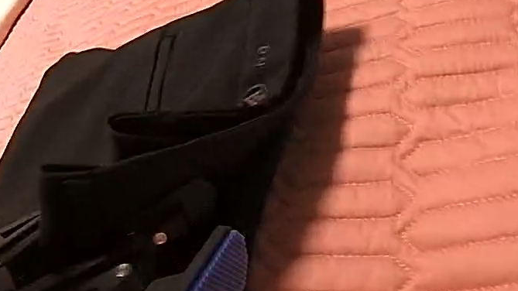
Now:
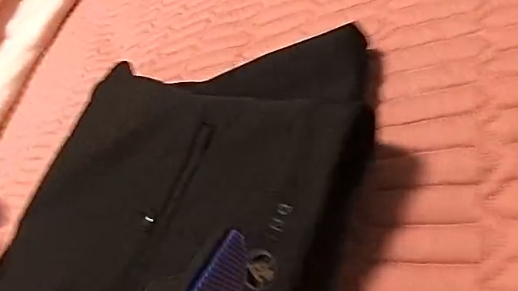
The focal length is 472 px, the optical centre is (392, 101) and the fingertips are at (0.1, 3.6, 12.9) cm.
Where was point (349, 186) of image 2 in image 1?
[275, 151]
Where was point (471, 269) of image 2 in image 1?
[387, 223]
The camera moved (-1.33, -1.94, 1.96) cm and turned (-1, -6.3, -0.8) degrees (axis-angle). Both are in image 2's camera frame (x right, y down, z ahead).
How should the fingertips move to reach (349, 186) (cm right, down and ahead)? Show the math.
Match in image 1: (275, 151)
Lens distortion: small
Without the rotation = (275, 151) rotated by (1, 6.3, 0.8) degrees = (328, 140)
Disparity in y = 140 - 186 = -46 px
Pixels from centre = 140 - 101 = 39 px
Depth = (focal length * move down - pixels from centre * move ahead) / disparity = (472 * (-1.94) - 39 * 1.96) / (-46) = (-915.68 - 76.44) / (-46) = -992.12 / (-46) = 21.6 cm
Right of the camera = (x - centre x) * depth / focal length = (349 - 392) * 21.6 / 472 = -2.0 cm
Down from the camera = (y - centre y) * depth / focal length = (186 - 101) * 21.6 / 472 = 3.9 cm
Offset = (right, down, depth) - fingertips = (-2.0, 3.9, 21.6) - (0.1, 3.6, 12.9) = (-2.1, 0.3, 8.7) cm
Between the fingers? no
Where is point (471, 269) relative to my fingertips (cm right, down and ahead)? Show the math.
Match in image 1: (387, 223)
Lens distortion: too large to triangulate
Depth ≈ 17.7 cm
Right of the camera ≈ 3.2 cm
Down from the camera ≈ 6.7 cm
Offset = (right, down, depth) - fingertips = (3.2, 6.7, 17.7) - (0.1, 3.6, 12.9) = (3.1, 3.1, 4.8) cm
Between the fingers? no
